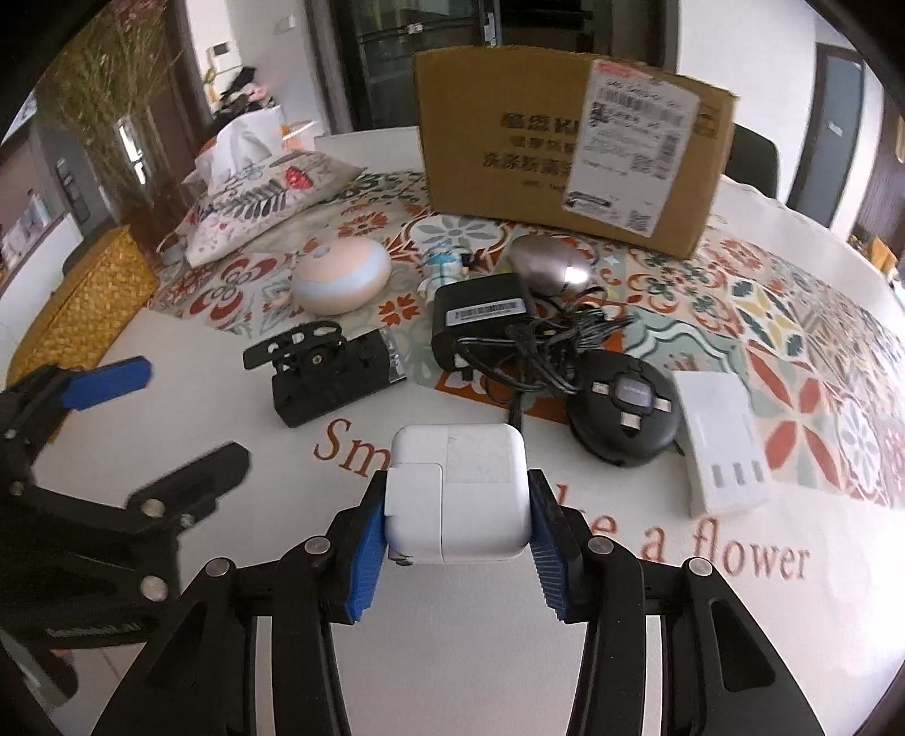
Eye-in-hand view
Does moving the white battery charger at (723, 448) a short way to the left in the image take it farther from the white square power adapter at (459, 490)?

No

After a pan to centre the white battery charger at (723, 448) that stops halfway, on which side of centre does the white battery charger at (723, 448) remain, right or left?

Right

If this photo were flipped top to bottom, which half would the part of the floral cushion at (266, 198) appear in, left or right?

Left

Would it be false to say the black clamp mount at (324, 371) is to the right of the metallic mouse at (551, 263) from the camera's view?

Yes

